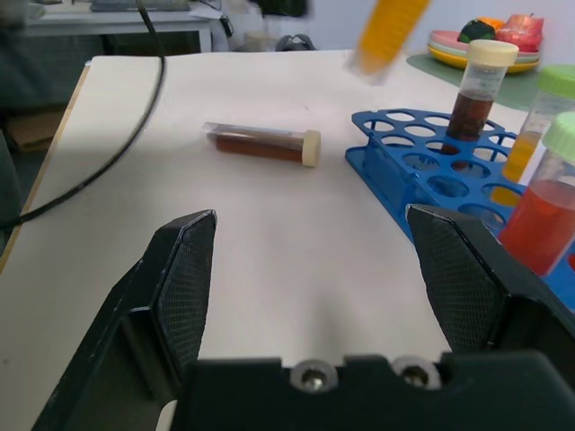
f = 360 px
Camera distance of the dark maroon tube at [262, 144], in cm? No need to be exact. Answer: 33
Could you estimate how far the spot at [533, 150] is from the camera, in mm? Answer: 235
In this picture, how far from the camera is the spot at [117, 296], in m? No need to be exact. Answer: 0.06
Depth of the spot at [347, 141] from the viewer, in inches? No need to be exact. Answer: 15
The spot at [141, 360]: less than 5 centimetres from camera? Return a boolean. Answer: false
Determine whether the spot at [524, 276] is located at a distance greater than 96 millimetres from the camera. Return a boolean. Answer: false
